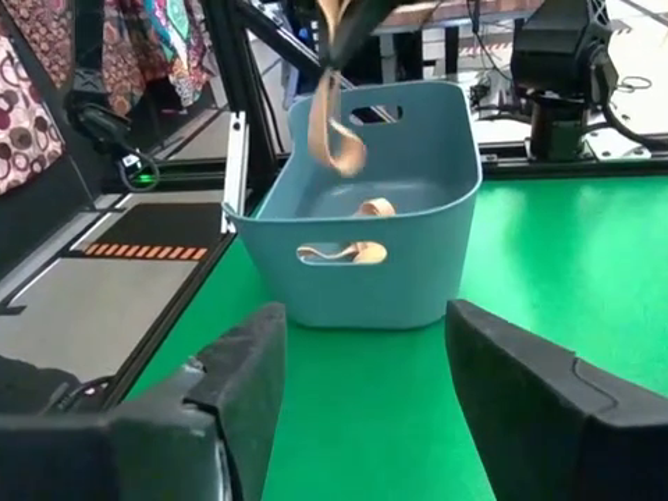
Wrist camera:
What is the Euclidean distance between the surface at (393, 379) and the grey-blue basket seen at (430, 272)? No need to be exact. Don't use digits.
eight centimetres
Tell me if the grey-blue basket seen at (430, 272) is beyond 75 centimetres from the camera. Reply YES or NO.
NO
What's nearer the camera in this picture, the surface at (369, 24) or the surface at (393, 379)?
the surface at (369, 24)
How far from the camera would you say the surface at (20, 167) is? No need to be exact. Don't use digits.
one hundred ninety-eight centimetres
Which of the two, the surface at (533, 24) or the surface at (473, 384), is further from the camera?
the surface at (533, 24)
Find the depth of the surface at (658, 35). No need to be exact. Don't use digits.
three hundred fifty-seven centimetres
I want to know how far the surface at (380, 272) is from the camera. No need to be exact. Don't use digits.
thirty-one centimetres
